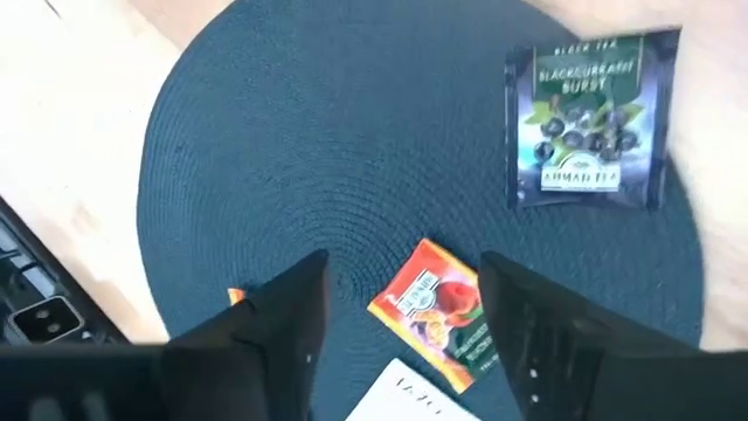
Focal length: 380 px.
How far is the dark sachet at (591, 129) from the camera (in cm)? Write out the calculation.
Physical span ≈ 7.3 cm
Endpoints: (590, 204), (593, 40)
Span in the image = sqrt((593 - 590)^2 + (204 - 40)^2) = 164 px
Distance from the camera = focal length * physical span / span in the image = 380 * 7.3 / 164 = 16.9 cm
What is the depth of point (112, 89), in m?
0.296
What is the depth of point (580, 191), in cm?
17.8
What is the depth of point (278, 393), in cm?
6.2
